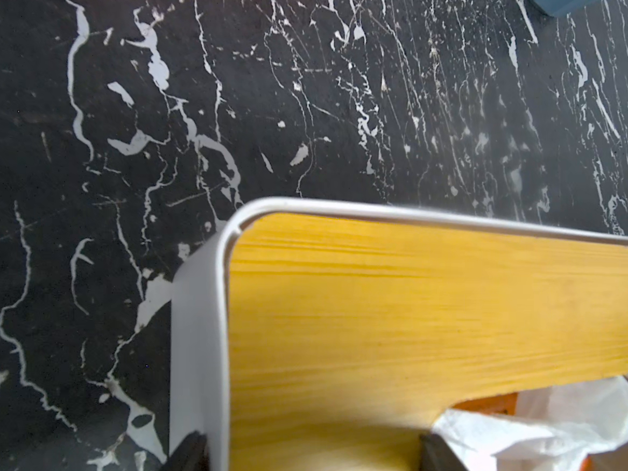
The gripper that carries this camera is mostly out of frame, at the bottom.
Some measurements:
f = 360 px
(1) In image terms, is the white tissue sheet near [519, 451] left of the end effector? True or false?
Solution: False
